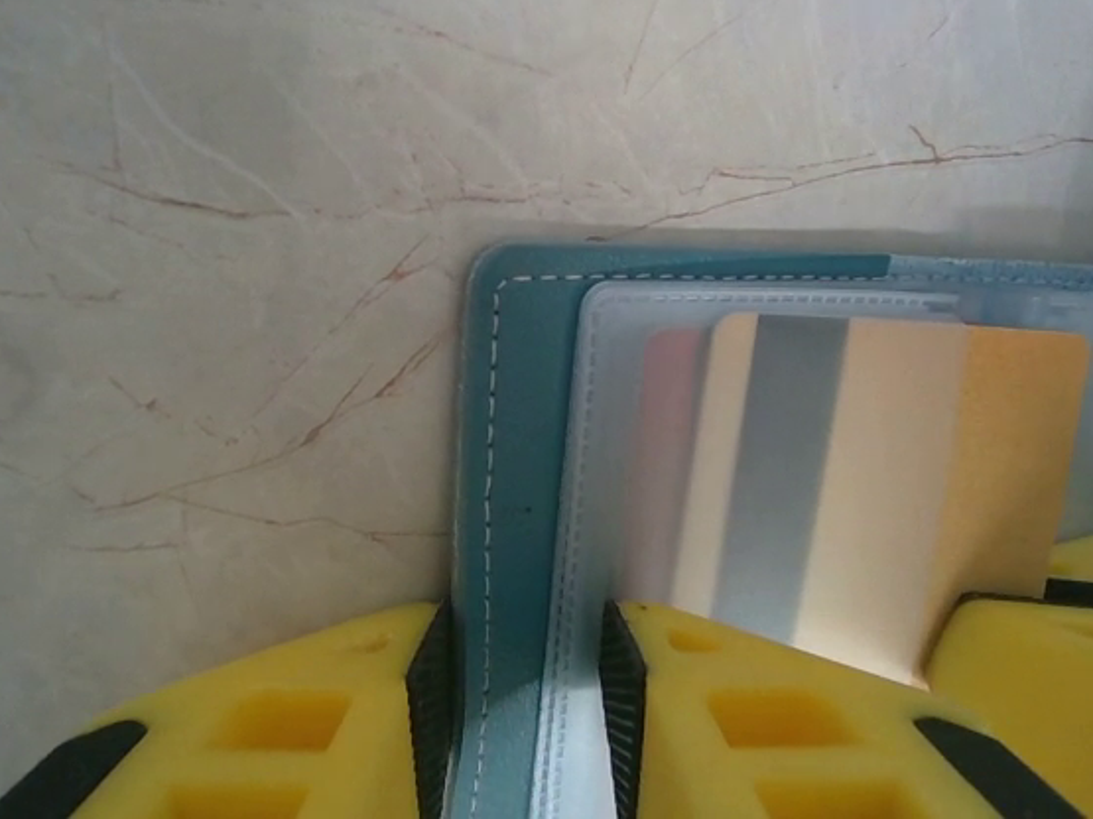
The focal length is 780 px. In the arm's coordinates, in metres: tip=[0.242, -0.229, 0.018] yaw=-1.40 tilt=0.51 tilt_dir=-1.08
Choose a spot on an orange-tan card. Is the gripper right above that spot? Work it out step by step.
Orange-tan card: pixel (849, 485)
Going straight down, the gripper lands at: (529, 641)
Offset right in the picture ≈ 0.043 m
Offset up in the picture ≈ 0.014 m
Picture right, in the arm's axes = (cos(yaw), sin(yaw)) = (cos(-1.40), sin(-1.40)) = (0.170, -0.985)
Picture up, in the arm's axes = (-sin(yaw), cos(yaw)) = (0.985, 0.170)
Move = offset right × picture right + offset up × picture up = 0.043 × (0.170, -0.985) + 0.014 × (0.985, 0.170) = (0.021, -0.040) m
Goal = tip + move = (0.242, -0.229) + (0.021, -0.040) = (0.263, -0.269) m
Distance to move = √(0.021² + (-0.040)²) = 0.045 m
Lined up (within 0.02 m)? 0.045 ≥ 0.02, so no
